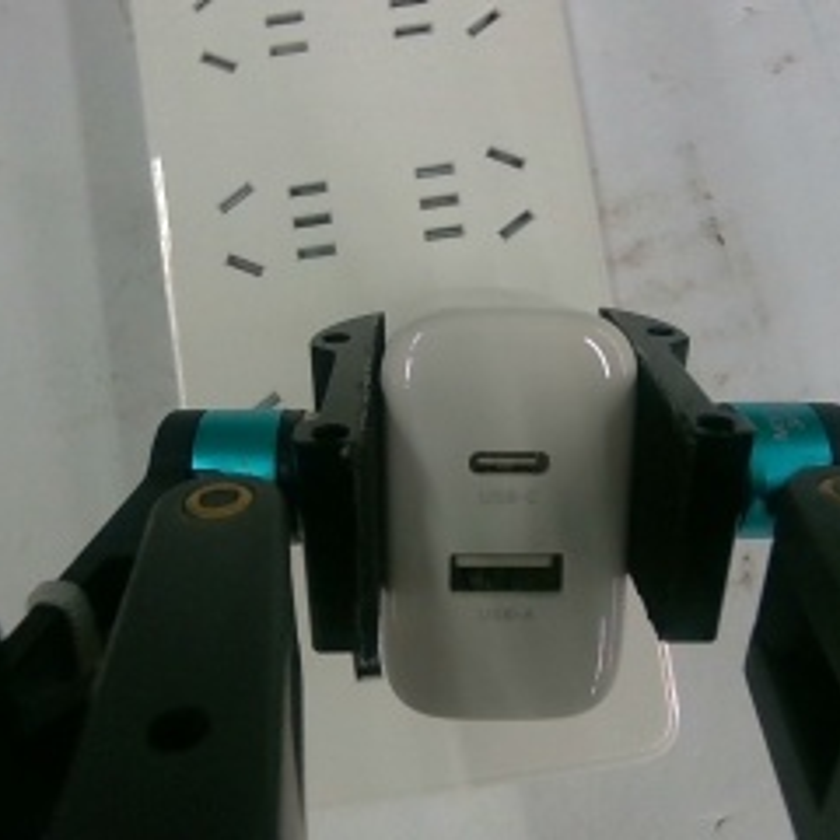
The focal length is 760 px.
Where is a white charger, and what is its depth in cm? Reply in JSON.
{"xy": [505, 376], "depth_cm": 9.0}
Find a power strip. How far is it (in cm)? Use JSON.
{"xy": [365, 127], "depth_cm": 15.0}
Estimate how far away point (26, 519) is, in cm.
17.5
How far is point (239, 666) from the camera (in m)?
0.053
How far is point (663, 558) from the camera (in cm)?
8.6
